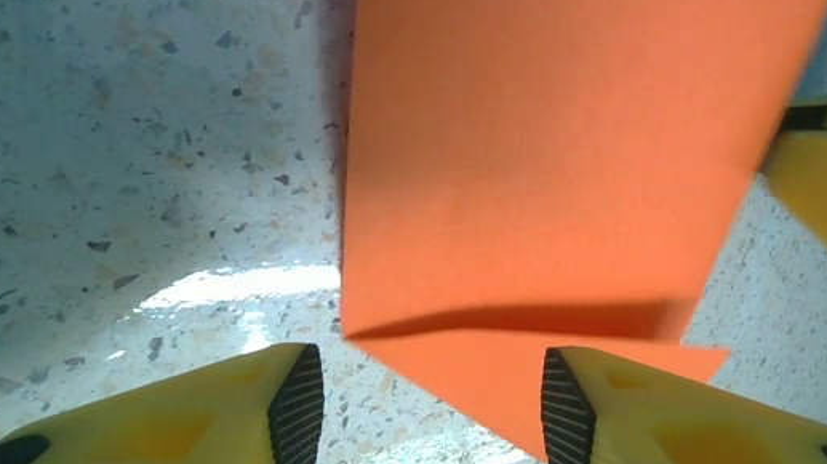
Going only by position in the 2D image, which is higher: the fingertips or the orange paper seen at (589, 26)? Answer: the orange paper seen at (589, 26)
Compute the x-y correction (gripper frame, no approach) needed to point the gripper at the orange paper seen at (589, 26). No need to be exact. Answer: right by 0.03 m and up by 0.04 m
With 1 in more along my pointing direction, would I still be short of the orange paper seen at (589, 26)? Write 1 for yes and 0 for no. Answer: 1
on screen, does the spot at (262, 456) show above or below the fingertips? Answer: below
